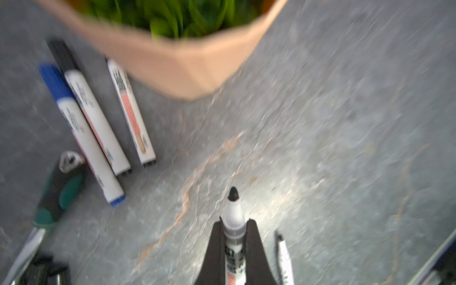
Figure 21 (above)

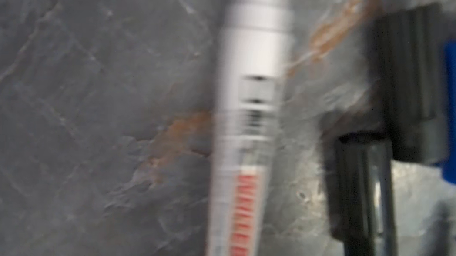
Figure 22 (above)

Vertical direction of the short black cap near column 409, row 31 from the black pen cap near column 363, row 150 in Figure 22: up
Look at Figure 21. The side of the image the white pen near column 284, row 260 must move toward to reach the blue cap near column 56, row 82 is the left.
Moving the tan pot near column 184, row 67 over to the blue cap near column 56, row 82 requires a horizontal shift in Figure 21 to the left.
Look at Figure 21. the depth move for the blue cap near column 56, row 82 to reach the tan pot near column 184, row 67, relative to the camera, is closer
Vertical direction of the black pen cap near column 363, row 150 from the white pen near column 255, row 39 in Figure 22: down
